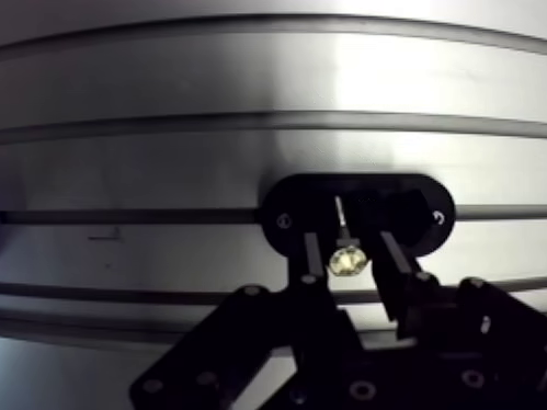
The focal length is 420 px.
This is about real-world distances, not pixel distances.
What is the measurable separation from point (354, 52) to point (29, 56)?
17.8cm

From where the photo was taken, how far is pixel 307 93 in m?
0.204

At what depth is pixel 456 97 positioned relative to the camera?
0.204 meters

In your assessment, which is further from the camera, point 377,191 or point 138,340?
point 138,340

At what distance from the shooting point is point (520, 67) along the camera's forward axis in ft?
0.649

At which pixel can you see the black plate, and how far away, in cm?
(416,202), 19.9 cm

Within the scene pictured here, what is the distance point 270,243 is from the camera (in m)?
0.216

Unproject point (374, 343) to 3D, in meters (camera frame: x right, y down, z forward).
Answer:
(0.061, 0.083, 0.239)

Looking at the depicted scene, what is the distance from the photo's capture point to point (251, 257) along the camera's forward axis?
229mm

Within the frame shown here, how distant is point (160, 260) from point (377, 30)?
172 millimetres

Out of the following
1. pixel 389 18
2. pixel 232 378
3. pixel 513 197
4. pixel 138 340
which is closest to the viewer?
pixel 232 378

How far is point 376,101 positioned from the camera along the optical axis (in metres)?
0.205

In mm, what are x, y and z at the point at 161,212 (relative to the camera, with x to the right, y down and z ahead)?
(-62, 4, 228)

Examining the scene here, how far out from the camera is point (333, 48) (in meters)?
0.198

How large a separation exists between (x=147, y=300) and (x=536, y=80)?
265 mm

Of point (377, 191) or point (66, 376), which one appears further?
point (66, 376)

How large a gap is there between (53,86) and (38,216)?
80 mm

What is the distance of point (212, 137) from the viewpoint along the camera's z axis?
0.690ft
